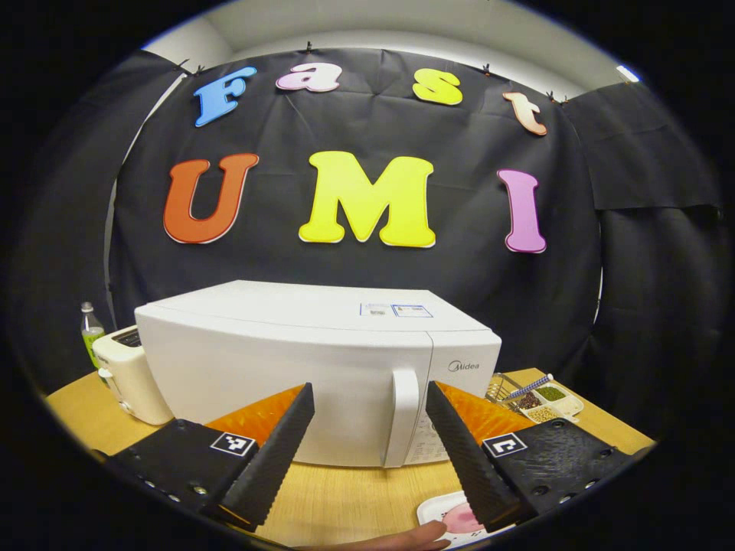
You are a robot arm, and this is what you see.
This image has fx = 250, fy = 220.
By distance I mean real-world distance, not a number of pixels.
dist the spot at pixel 218,404 to the spot at pixel 178,351: 7.9 cm
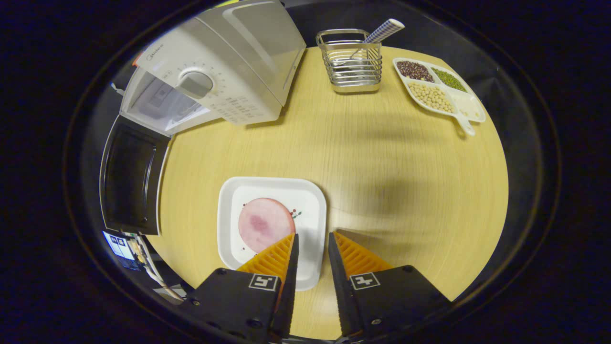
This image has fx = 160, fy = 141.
dist the spot at pixel 220,106 to the spot at pixel 304,92: 13.3 cm
